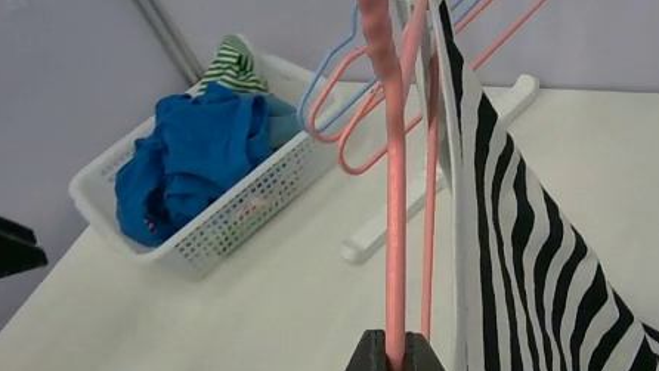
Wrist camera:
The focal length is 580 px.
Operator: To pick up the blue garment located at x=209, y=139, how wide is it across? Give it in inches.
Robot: 5.2 in
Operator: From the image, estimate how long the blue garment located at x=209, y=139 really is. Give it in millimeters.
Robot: 231 mm
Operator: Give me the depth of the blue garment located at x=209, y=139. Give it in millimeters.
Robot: 731 mm
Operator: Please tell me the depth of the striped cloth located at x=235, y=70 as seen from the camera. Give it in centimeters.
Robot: 82.0 cm
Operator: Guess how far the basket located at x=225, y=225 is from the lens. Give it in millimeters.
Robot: 732 mm
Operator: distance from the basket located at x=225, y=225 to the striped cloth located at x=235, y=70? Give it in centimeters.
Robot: 24.4 cm
